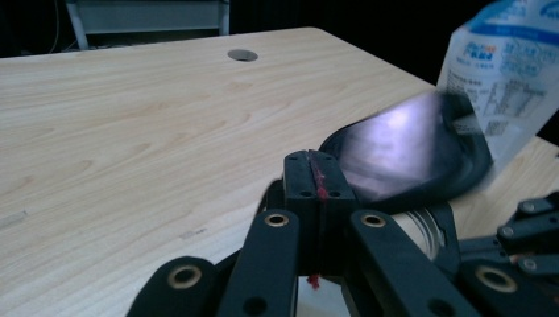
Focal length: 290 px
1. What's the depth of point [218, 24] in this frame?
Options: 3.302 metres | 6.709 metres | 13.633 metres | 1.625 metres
1.625 metres
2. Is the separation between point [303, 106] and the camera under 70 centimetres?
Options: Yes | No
Yes
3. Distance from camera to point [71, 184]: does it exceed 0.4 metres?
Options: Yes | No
No
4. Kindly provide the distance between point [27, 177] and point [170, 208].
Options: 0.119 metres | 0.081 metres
0.119 metres
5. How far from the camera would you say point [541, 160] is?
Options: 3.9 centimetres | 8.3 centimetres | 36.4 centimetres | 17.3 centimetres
36.4 centimetres
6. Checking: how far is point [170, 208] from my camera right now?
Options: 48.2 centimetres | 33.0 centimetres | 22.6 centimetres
22.6 centimetres
